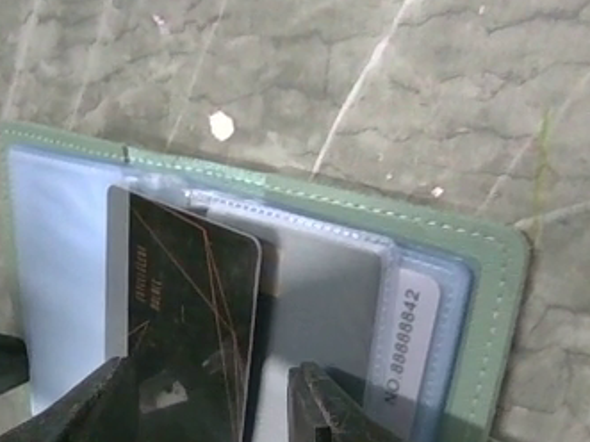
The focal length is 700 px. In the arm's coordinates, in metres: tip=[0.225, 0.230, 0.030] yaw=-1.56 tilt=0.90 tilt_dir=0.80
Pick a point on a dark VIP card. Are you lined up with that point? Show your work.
Dark VIP card: at (193, 268)
Going straight down, the gripper lands at: (280, 344)
Offset right in the image ≈ -0.023 m
Offset up in the image ≈ 0.015 m
Image right, in the arm's axes = (cos(yaw), sin(yaw)) = (cos(-1.56), sin(-1.56)) = (0.011, -1.000)
Image up, in the arm's axes = (-sin(yaw), cos(yaw)) = (1.000, 0.011)
Move = offset right × image right + offset up × image up = -0.023 × (0.011, -1.000) + 0.015 × (1.000, 0.011) = (0.015, 0.023) m
Goal = tip + move = (0.225, 0.230) + (0.015, 0.023) = (0.240, 0.253) m
Distance to move = √(0.015² + 0.023²) = 0.027 m
Lined up (within 0.02 m)? 0.027 ≥ 0.02, so no
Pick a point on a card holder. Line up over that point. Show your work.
Card holder: at (391, 293)
Going straight down, the gripper lands at: (280, 344)
Offset right in the image ≈ 0.026 m
Offset up in the image ≈ 0.018 m
Image right, in the arm's axes = (cos(yaw), sin(yaw)) = (cos(-1.56), sin(-1.56)) = (0.011, -1.000)
Image up, in the arm's axes = (-sin(yaw), cos(yaw)) = (1.000, 0.011)
Move = offset right × image right + offset up × image up = 0.026 × (0.011, -1.000) + 0.018 × (1.000, 0.011) = (0.018, -0.026) m
Goal = tip + move = (0.225, 0.230) + (0.018, -0.026) = (0.243, 0.204) m
Distance to move = √(0.018² + (-0.026)²) = 0.032 m
Lined up to begin with (within 0.02 m)? 0.032 ≥ 0.02, so no
